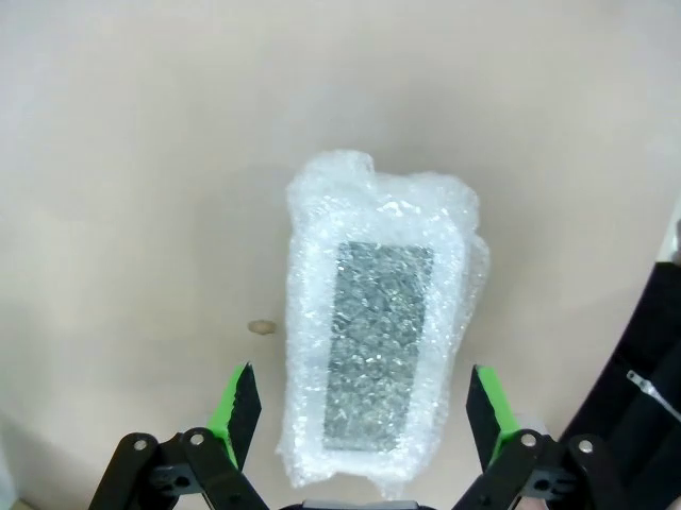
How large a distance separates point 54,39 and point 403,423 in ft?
1.038

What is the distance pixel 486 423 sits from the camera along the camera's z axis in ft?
0.355

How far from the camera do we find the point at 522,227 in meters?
0.206

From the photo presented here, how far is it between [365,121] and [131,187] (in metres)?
0.137

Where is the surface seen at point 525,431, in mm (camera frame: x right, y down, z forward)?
(51, 46, 92)

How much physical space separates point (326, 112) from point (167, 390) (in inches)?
7.80

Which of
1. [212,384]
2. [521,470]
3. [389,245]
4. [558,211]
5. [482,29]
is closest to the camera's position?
[521,470]

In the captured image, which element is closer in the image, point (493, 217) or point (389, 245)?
point (389, 245)

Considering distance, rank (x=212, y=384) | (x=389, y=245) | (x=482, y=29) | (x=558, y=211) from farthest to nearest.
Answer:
1. (x=212, y=384)
2. (x=558, y=211)
3. (x=482, y=29)
4. (x=389, y=245)

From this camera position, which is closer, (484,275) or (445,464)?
(484,275)

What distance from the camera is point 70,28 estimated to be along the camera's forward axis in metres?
0.171

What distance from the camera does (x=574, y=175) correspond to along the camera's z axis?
0.199 metres

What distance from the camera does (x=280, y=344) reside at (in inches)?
8.70

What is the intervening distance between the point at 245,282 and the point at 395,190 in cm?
10.2

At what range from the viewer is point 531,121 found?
7.54 inches

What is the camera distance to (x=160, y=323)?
21.7 cm

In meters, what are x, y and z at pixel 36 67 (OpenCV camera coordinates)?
(-0.204, -0.133, 0.176)

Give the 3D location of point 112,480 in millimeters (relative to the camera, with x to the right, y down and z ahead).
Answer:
(-56, 53, 72)

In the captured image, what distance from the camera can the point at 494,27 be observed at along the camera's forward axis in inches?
7.02

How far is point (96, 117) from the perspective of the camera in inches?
7.36

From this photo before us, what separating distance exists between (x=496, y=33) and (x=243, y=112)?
149mm

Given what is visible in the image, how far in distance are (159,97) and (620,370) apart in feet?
1.502
